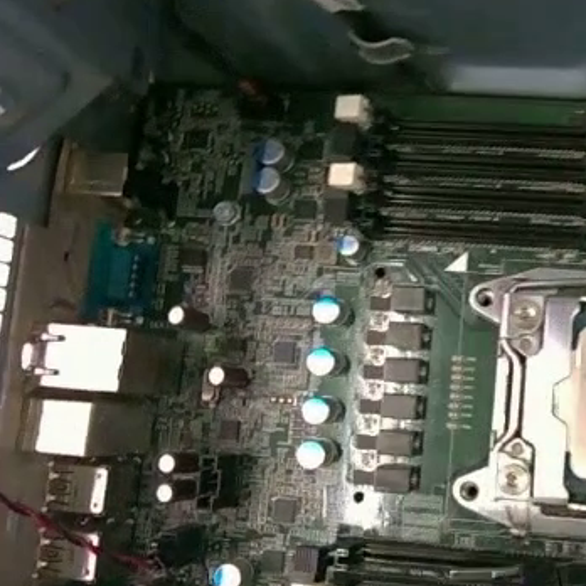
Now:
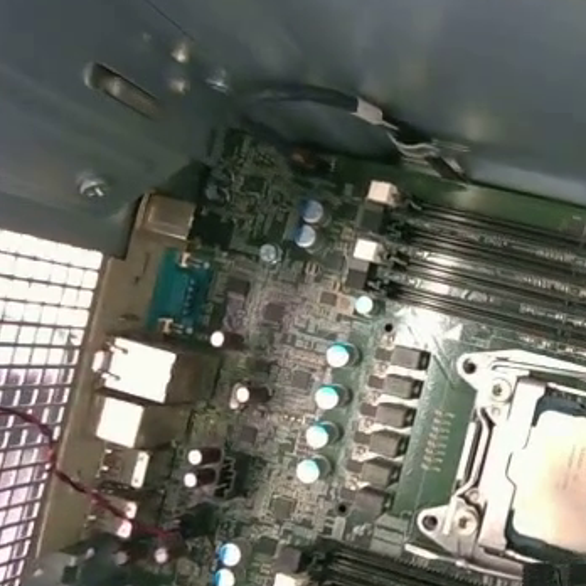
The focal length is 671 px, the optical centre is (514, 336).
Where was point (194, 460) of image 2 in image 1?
[166, 467]
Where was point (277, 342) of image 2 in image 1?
[249, 314]
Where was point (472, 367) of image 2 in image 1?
[487, 299]
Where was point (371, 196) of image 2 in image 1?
[338, 114]
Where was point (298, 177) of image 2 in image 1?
[248, 122]
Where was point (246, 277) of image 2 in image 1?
[201, 245]
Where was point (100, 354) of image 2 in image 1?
[28, 346]
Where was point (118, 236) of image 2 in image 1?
[35, 201]
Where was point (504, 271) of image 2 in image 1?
[505, 183]
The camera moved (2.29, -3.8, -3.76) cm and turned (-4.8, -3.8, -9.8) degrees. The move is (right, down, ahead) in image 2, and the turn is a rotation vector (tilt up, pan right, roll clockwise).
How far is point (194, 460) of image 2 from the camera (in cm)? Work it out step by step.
In image 1: (166, 467)
Lens distortion: small
With the camera's turn undone = (166, 467) rotated by (4.8, 3.8, 9.8) degrees = (212, 352)
Parallax in y = 352 - 460 = -108 px
Pixels from centre = 352 - 336 = 16 px
Depth = (focal length * move down - pixels from centre * move ahead) / parallax = (671 * (-3.8) - 16 * (-3.76)) / (-108) = (-2549.8 - (-60.16)) / (-108) = -2489.64 / (-108) = 23.1 cm
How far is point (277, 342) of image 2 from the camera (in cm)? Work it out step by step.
In image 1: (249, 314)
Lens distortion: small
With the camera's turn undone = (249, 314) rotated by (4.8, 3.8, 9.8) degrees = (309, 218)
Parallax in y = 218 - 342 = -124 px
Pixels from centre = 218 - 336 = -118 px
Depth = (focal length * move down - pixels from centre * move ahead) / parallax = (671 * (-3.8) - (-118) * (-3.76)) / (-124) = (-2549.8 - 443.68) / (-124) = -2993.48 / (-124) = 24.1 cm
